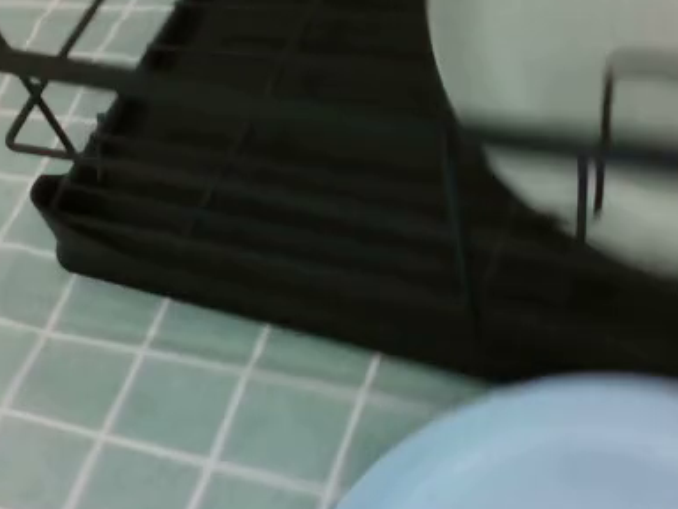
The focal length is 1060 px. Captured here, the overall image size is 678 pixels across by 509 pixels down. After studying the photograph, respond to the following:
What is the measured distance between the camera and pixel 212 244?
0.45 metres

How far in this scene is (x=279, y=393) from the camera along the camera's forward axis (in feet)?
1.40

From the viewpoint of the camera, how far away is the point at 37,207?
47.4cm

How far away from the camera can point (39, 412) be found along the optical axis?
1.461ft

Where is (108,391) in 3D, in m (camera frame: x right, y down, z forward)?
(-0.098, 0.058, 0.445)

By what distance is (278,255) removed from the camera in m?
0.45

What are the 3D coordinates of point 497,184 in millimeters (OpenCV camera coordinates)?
(63, -28, 441)

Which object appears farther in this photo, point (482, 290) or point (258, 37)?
point (258, 37)

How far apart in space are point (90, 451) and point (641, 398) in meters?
0.21

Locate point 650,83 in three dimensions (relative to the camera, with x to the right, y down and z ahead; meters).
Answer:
(0.108, -0.059, 0.389)

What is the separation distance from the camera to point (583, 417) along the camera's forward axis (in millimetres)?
378

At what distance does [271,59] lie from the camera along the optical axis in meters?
0.53

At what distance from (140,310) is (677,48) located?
238 millimetres

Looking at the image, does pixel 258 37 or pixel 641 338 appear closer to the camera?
pixel 641 338

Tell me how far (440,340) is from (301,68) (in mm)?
176

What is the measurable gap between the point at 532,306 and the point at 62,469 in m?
0.20

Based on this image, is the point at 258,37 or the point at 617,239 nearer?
the point at 617,239

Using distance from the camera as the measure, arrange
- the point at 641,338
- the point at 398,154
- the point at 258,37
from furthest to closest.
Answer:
the point at 258,37 → the point at 398,154 → the point at 641,338

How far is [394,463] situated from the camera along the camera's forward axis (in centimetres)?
38.6

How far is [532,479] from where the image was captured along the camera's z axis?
1.239 feet

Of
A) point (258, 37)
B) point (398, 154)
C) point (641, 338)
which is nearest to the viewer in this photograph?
point (641, 338)

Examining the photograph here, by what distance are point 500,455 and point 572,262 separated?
0.08 meters

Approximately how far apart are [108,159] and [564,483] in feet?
0.84
